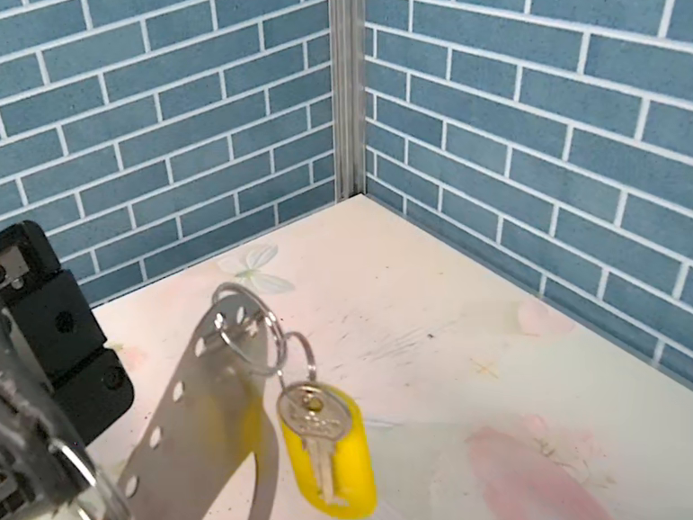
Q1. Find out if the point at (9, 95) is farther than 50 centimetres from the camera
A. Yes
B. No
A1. A

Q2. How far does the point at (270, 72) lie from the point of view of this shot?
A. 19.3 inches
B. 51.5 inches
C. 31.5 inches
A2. C

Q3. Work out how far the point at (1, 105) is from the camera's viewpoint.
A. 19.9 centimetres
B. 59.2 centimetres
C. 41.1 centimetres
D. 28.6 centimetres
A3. B

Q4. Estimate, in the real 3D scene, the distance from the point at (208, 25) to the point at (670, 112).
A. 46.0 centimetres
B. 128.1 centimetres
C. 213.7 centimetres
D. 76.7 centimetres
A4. A

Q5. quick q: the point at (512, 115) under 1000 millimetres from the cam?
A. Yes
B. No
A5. A

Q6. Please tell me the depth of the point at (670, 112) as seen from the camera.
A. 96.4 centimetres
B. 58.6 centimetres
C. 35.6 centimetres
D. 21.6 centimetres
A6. B

